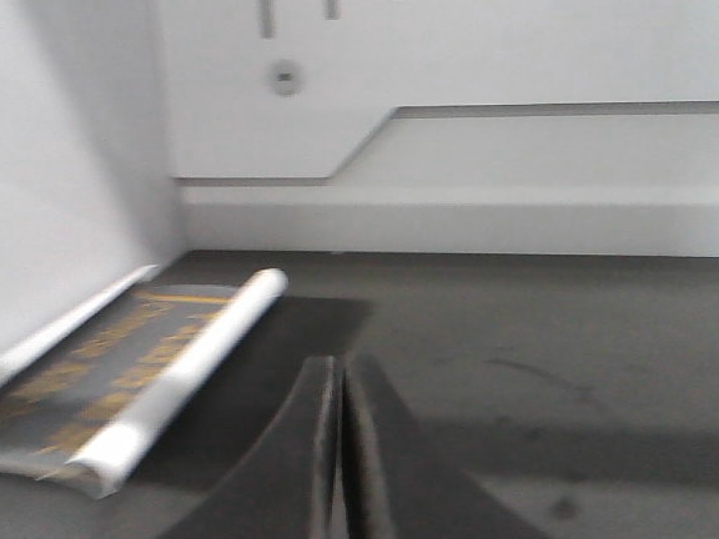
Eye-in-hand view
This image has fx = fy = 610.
In this picture, how far from the camera is the point at x=345, y=371? Report lengths in mm. A rough figure will do.
Roughly 111 mm
How far apart, point to point, are the point at x=201, y=449 and the point at x=345, y=371? Report lengths in mm. A rough figure will do.
Roughly 398 mm
Please report the distance between the lens and the point at x=201, y=449. Report lengths in mm. A rough figure will do.
Roughly 472 mm
Next, the distance between the point at x=363, y=529 and the point at x=135, y=271. Report lengths in mm. A rough figure will do.
Roughly 854 mm
